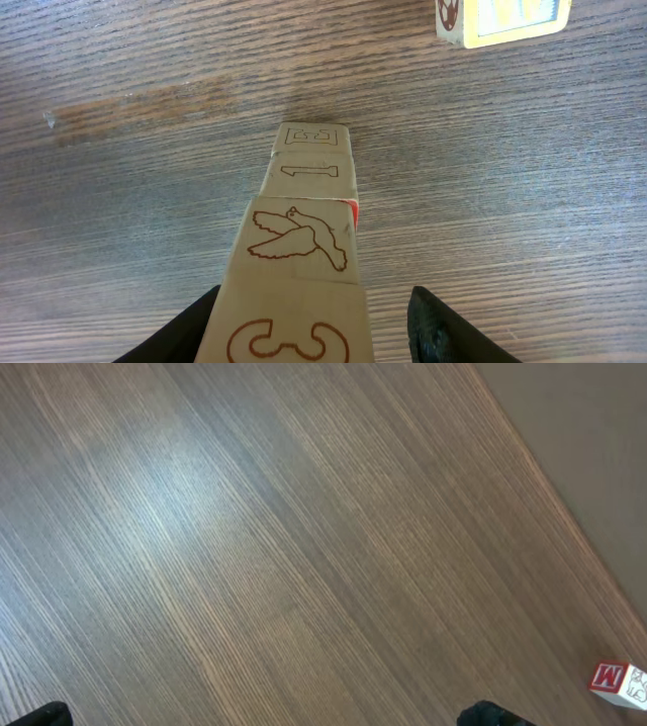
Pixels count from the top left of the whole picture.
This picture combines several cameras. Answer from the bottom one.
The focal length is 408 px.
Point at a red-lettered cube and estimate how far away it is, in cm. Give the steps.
Position in the image: (623, 683)
Opposite edges: (616, 705), (631, 664)
Size in pixels = √((631 − 616)² + (705 − 664)²) = 44 px
Actual size ≈ 3.9 cm
Distance = focal length × actual size / size in pixels = 408 × 3.9 / 44 = 36.2 cm
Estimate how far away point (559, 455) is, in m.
0.404
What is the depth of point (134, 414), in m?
0.359
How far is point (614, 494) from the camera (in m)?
0.405
